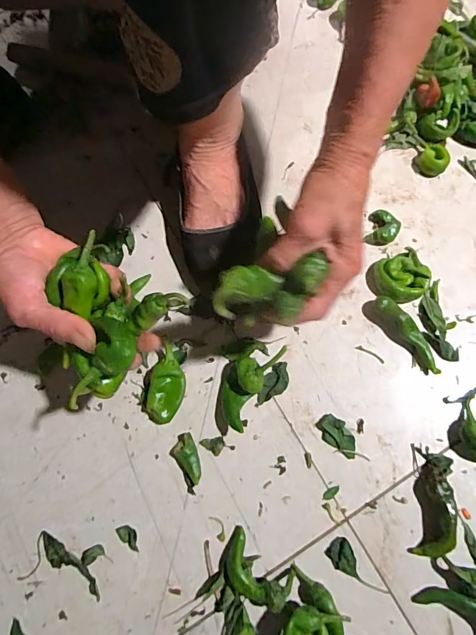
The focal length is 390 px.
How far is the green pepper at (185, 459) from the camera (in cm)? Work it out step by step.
Endpoints: (185, 432), (193, 493)
Real size ≈ 5.7 cm
Apparent size = √((193 − 185)² + (493 − 432)²) = 62 px
Depth = focal length × real size ÷ apparent size = 390 × 5.7 ÷ 62 = 35.9 cm
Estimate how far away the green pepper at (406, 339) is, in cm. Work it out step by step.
Endpoints: (380, 296), (438, 374)
Real size ≈ 9.8 cm
Apparent size = √((438 − 380)² + (374 − 296)²) = 97 px
Depth = focal length × real size ÷ apparent size = 390 × 9.8 ÷ 97 = 39.4 cm
